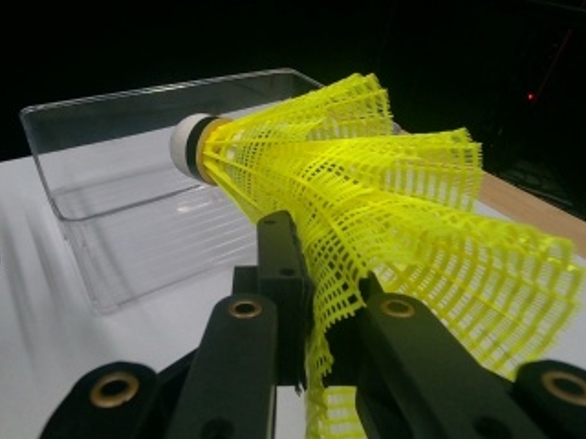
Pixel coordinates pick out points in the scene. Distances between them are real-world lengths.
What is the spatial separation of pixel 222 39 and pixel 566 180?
1465 millimetres

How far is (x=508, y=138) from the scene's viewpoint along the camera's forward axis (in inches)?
71.79

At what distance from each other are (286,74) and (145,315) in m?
0.28

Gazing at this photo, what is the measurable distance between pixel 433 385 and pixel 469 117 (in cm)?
156.0

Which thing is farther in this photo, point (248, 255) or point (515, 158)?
point (515, 158)

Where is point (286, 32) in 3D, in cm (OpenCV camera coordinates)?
(-1.9, -51.2, 108.4)

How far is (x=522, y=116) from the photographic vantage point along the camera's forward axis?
70.20 inches

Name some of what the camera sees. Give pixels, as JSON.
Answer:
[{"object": "bin", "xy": [152, 211]}, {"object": "yellow netting", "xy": [389, 211]}]

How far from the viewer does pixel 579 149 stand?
159.8cm

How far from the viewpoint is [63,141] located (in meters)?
0.32

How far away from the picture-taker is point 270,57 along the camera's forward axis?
1.10 metres

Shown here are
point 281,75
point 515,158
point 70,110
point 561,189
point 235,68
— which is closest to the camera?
point 70,110

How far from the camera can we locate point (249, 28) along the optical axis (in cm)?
99.9

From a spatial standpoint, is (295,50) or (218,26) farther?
(295,50)

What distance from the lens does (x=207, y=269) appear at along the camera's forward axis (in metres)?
0.29

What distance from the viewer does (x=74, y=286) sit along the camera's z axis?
0.854 ft

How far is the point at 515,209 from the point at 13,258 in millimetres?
449

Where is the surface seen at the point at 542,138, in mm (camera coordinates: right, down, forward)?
(1040, -341, 1731)
